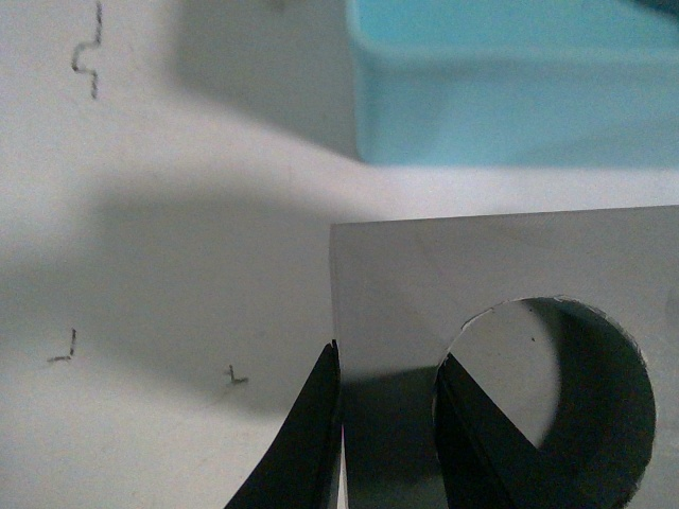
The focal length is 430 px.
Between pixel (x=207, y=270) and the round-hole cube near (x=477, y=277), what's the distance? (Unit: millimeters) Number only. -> 165
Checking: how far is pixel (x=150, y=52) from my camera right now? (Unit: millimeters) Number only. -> 261
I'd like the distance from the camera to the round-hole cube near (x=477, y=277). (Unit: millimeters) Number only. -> 97
